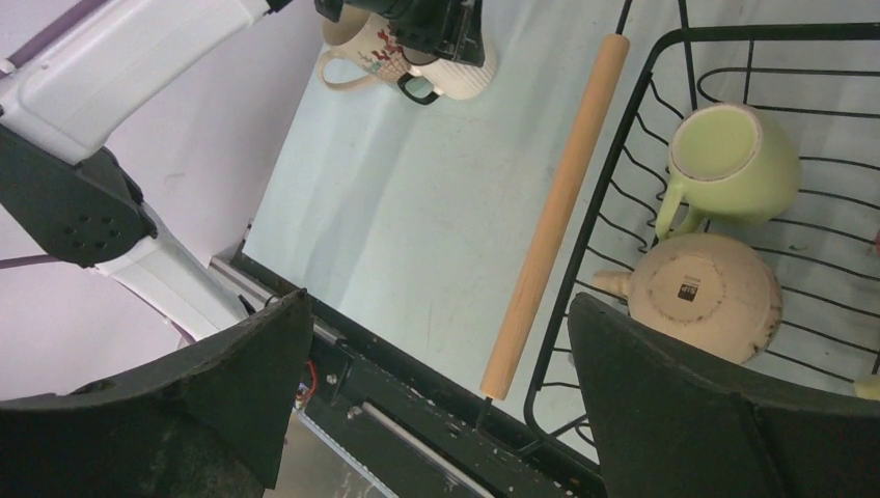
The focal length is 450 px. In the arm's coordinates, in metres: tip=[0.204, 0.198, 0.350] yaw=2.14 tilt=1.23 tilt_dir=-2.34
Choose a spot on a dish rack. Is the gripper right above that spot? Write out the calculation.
Dish rack: pixel (768, 29)
Where the gripper would land: (633, 345)
Gap right in the image ≈ 0.130 m
Gap up in the image ≈ 0.188 m
Image right, in the arm's axes = (cos(yaw), sin(yaw)) = (cos(2.14), sin(2.14)) = (-0.539, 0.842)
Image up, in the arm's axes = (-sin(yaw), cos(yaw)) = (-0.842, -0.539)
Move = gap right × image right + gap up × image up = 0.130 × (-0.539, 0.842) + 0.188 × (-0.842, -0.539) = (-0.228, 0.008) m
New position = tip + move = (0.204, 0.198) + (-0.228, 0.008) = (-0.024, 0.206) m
Distance to move = √((-0.228)² + 0.008²) = 0.228 m
Lined up (within 0.02 m)? 0.228 ≥ 0.02, so no
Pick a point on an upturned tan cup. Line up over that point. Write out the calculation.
Upturned tan cup: pixel (706, 296)
Where the gripper would land: (633, 345)
Gap right in the image ≈ 0.071 m
Gap up in the image ≈ 0.025 m
Image right, in the arm's axes = (cos(yaw), sin(yaw)) = (cos(2.14), sin(2.14)) = (-0.539, 0.842)
Image up, in the arm's axes = (-sin(yaw), cos(yaw)) = (-0.842, -0.539)
Move = gap right × image right + gap up × image up = 0.071 × (-0.539, 0.842) + 0.025 × (-0.842, -0.539) = (-0.059, 0.046) m
New position = tip + move = (0.204, 0.198) + (-0.059, 0.046) = (0.145, 0.244) m
Distance to move = √((-0.059)² + 0.046²) = 0.075 m
Lined up already (within 0.02 m)? 0.075 ≥ 0.02, so no
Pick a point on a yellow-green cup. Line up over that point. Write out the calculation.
Yellow-green cup: pixel (732, 156)
Where the gripper would land: (633, 345)
Gap right in the image ≈ 0.099 m
Gap up in the image ≈ 0.115 m
Image right, in the arm's axes = (cos(yaw), sin(yaw)) = (cos(2.14), sin(2.14)) = (-0.539, 0.842)
Image up, in the arm's axes = (-sin(yaw), cos(yaw)) = (-0.842, -0.539)
Move = gap right × image right + gap up × image up = 0.099 × (-0.539, 0.842) + 0.115 × (-0.842, -0.539) = (-0.150, 0.021) m
New position = tip + move = (0.204, 0.198) + (-0.150, 0.021) = (0.054, 0.219) m
Distance to move = √((-0.150)² + 0.021²) = 0.151 m
Lined up already (within 0.02 m)? 0.151 ≥ 0.02, so no
